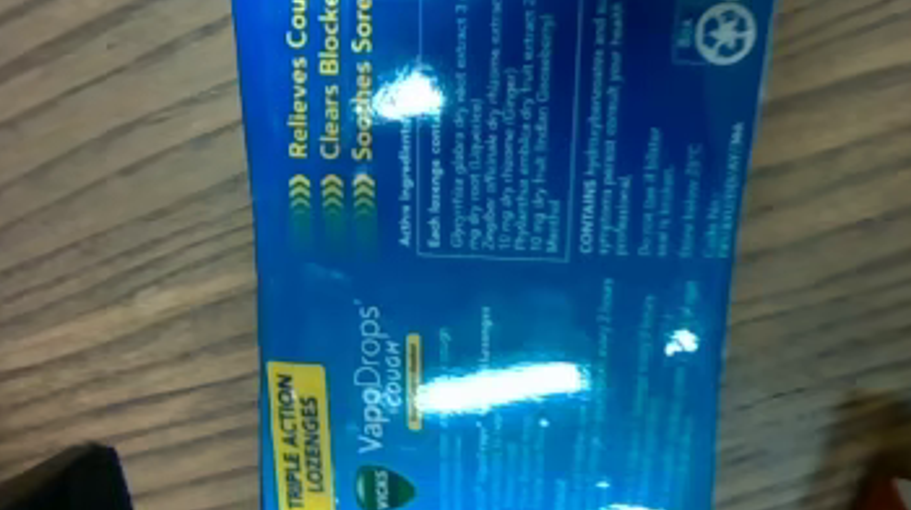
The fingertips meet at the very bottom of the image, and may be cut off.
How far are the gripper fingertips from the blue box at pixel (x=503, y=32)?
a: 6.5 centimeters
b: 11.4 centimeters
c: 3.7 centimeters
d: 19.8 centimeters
a
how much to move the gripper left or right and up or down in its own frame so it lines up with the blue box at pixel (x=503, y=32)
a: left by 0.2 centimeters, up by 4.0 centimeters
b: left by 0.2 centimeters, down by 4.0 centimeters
a
